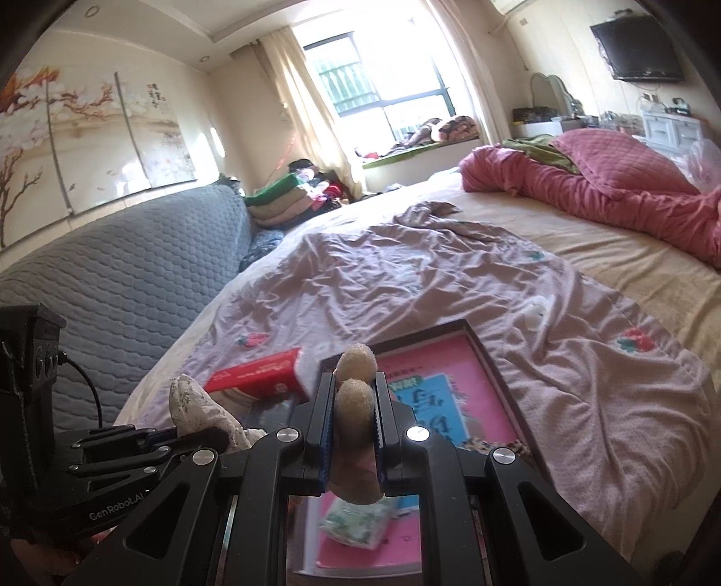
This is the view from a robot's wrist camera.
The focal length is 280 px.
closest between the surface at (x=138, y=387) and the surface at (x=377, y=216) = surface at (x=138, y=387)
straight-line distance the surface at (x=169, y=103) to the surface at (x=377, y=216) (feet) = 6.3
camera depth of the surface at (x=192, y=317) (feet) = 3.3
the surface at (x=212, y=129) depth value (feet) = 6.7
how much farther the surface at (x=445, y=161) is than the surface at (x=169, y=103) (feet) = 4.2
